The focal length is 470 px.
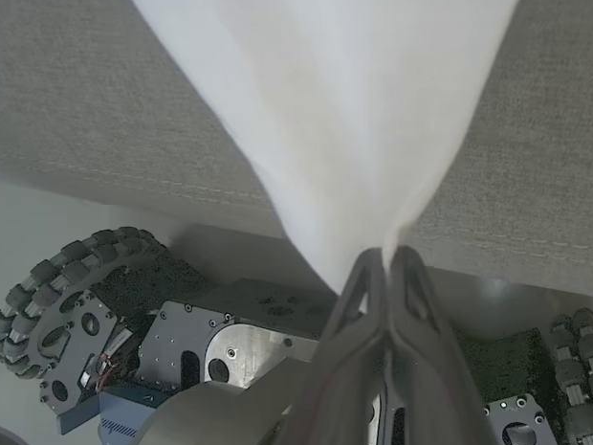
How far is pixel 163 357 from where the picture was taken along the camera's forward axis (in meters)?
0.596

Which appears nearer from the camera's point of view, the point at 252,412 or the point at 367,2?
the point at 367,2

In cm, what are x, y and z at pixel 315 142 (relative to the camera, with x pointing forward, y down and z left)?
(14.4, -2.4, -0.6)

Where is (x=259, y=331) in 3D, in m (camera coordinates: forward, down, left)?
(0.532, 0.120, 0.039)

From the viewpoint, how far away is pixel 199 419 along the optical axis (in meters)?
0.376

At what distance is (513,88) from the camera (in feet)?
0.446

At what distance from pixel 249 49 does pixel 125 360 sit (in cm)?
54.4

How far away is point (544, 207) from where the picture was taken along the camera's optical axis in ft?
0.495

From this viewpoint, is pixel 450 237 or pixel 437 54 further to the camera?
pixel 450 237

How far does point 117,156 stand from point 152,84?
46mm

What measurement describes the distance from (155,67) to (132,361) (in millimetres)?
503

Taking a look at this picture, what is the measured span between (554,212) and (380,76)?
3.03 inches

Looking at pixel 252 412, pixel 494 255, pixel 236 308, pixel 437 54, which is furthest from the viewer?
pixel 236 308

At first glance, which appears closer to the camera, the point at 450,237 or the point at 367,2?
the point at 367,2

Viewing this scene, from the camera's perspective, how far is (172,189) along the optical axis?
231 mm

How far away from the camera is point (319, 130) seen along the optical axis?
0.143 m

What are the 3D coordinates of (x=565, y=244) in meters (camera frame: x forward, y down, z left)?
(0.153, 0.007, -0.096)

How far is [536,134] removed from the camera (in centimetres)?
14.0

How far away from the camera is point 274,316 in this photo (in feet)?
1.807

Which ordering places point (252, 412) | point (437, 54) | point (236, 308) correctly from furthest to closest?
point (236, 308) → point (252, 412) → point (437, 54)

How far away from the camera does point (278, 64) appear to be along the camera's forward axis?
149 mm

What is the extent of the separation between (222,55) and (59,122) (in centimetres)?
11.0

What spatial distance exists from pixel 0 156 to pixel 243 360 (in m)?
0.344
